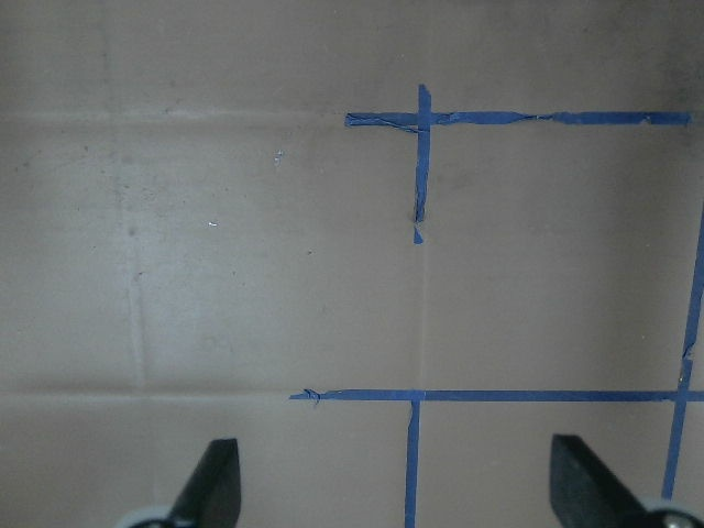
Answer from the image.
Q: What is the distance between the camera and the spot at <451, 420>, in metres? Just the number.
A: 0.468
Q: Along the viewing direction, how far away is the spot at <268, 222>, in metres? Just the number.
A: 0.432
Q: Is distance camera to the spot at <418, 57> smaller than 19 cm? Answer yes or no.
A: No.
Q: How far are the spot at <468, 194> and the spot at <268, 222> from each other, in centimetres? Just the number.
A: 16.8
